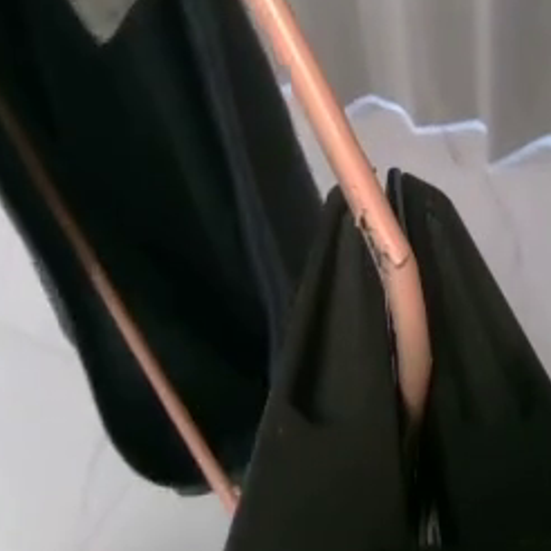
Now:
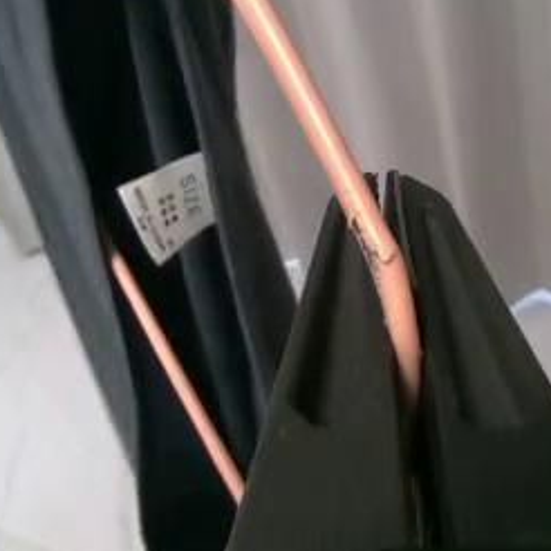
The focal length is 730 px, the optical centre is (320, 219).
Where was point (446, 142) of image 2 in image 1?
out of view
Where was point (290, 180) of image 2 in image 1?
out of view
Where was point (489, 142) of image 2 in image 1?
out of view
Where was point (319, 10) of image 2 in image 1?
out of view
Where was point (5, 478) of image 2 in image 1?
out of view
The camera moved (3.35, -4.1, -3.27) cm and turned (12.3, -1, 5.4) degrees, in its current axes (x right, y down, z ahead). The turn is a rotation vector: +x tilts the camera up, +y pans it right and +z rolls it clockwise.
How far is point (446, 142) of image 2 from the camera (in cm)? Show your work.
In image 1: out of view, so can't triangulate
Estimated depth: about 132.2 cm
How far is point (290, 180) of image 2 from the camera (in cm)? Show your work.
In image 1: out of view, so can't triangulate
Estimated depth: about 154.0 cm
